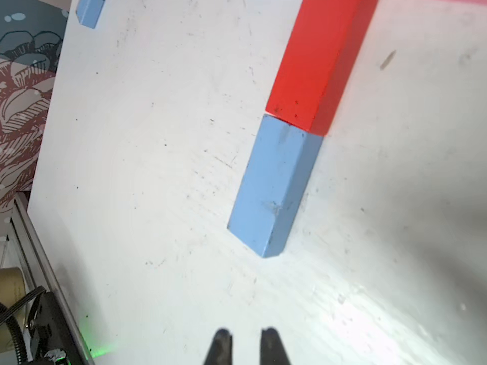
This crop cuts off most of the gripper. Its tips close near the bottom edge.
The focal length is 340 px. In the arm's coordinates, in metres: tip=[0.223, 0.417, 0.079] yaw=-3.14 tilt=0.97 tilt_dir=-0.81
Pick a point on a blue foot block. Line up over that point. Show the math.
Blue foot block: at (273, 185)
Going straight down, the gripper lands at: (359, 306)
Offset right in the image ≈ -0.032 m
Offset up in the image ≈ 0.048 m
Image right, in the arm's axes = (cos(yaw), sin(yaw)) = (cos(-3.14), sin(-3.14)) = (-1.000, -0.002)
Image up, in the arm's axes = (-sin(yaw), cos(yaw)) = (0.002, -1.000)
Move = offset right × image right + offset up × image up = -0.032 × (-1.000, -0.002) + 0.048 × (0.002, -1.000) = (0.032, -0.048) m
Goal = tip + move = (0.223, 0.417) + (0.032, -0.048) = (0.255, 0.369) m
Length of the move = √(0.032² + (-0.048)²) = 0.058 m
Lined up before the move (within 0.02 m)? 0.058 ≥ 0.02, so no
